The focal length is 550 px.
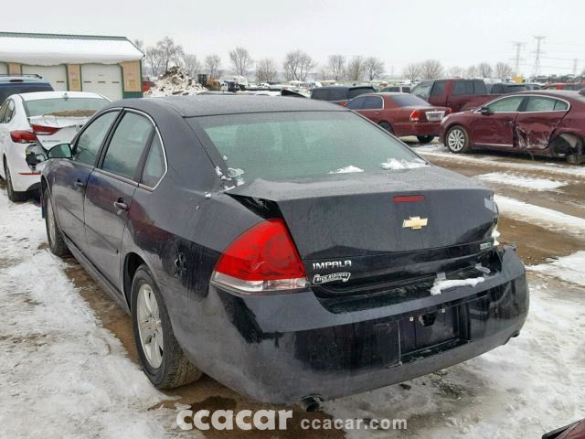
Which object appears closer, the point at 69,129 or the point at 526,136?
the point at 69,129

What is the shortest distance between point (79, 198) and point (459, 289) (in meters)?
2.98

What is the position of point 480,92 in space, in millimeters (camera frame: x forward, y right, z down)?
(19047, 6502, -4382)

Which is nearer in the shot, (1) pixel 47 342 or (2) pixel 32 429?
(2) pixel 32 429

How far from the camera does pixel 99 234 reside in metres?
3.86

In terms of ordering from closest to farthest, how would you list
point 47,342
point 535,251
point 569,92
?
point 47,342 < point 535,251 < point 569,92

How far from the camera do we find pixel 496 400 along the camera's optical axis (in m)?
3.03

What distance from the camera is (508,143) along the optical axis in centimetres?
1258

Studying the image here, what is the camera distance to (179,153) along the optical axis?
301cm

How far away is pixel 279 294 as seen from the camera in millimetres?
2350

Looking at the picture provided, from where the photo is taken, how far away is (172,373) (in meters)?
2.96

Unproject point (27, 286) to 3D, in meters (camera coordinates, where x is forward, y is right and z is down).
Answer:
(4.73, -2.28, 0.58)

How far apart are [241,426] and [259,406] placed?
201 mm

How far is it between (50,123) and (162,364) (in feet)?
18.2

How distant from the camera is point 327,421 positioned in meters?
2.88

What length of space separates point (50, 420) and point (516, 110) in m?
12.0

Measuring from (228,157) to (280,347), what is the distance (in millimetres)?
1116

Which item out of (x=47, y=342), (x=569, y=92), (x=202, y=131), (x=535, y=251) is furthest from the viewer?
(x=569, y=92)

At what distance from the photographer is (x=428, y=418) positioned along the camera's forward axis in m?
2.88

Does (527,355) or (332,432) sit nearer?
(332,432)

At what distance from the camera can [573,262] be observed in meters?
5.34

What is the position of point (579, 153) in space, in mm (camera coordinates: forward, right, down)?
(11469, 5973, -1381)

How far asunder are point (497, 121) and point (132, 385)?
456 inches
